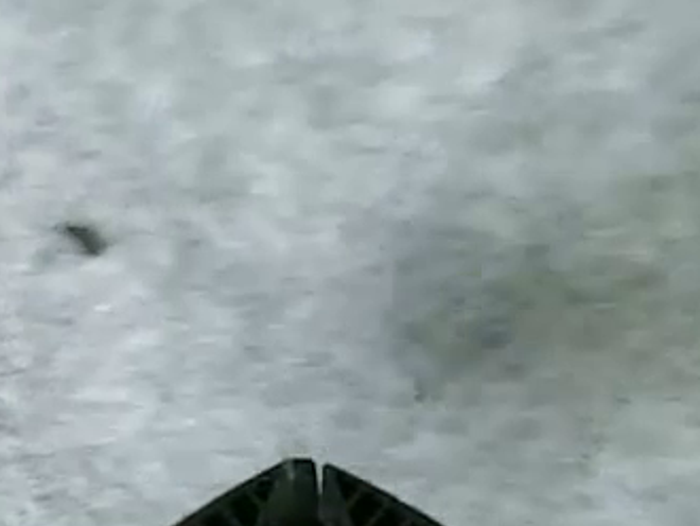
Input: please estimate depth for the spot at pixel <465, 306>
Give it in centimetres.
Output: 14.5 cm
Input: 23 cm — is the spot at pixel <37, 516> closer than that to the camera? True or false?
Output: True
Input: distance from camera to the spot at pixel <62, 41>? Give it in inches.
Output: 5.0 in
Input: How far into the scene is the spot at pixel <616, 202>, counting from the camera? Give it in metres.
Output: 0.138 m
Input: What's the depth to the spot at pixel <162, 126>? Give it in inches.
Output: 5.2 in
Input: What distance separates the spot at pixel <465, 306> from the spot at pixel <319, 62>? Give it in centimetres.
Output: 4.2 cm
